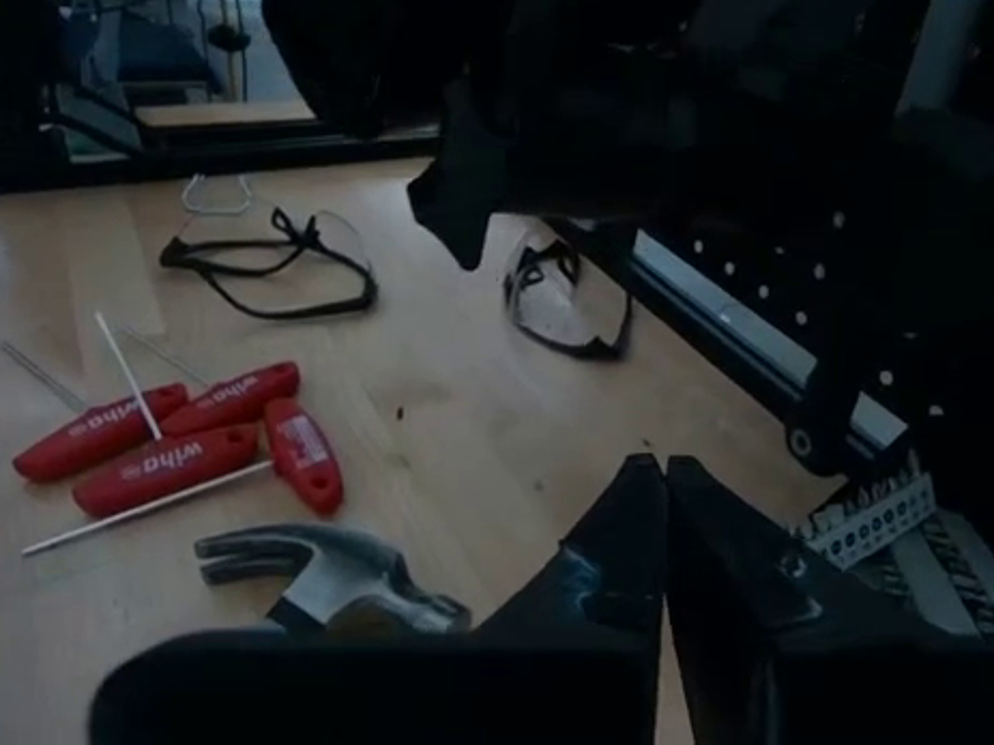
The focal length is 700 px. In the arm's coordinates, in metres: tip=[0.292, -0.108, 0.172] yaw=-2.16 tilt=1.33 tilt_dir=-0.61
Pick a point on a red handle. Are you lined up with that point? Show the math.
Red handle: pixel (170, 464)
Where the gripper would land if it went straight down: below the image
Gap right in the image: about -0.186 m
Gap up in the image: about 0.152 m
Image right, in the arm's axes = (cos(yaw), sin(yaw)) = (cos(-2.16), sin(-2.16)) = (-0.556, -0.831)
Image up, in the arm's axes = (-sin(yaw), cos(yaw)) = (0.831, -0.556)
Move = gap right * image right + gap up * image up = -0.186 * (-0.556, -0.831) + 0.152 * (0.831, -0.556) = (0.230, 0.070) m
Goal = tip + move = (0.292, -0.108) + (0.230, 0.070) = (0.522, -0.038) m
Length of the move = sqrt(0.230^2 + 0.070^2) = 0.240 m
Lined up (within 0.02 m)? 0.240 >= 0.02, so no
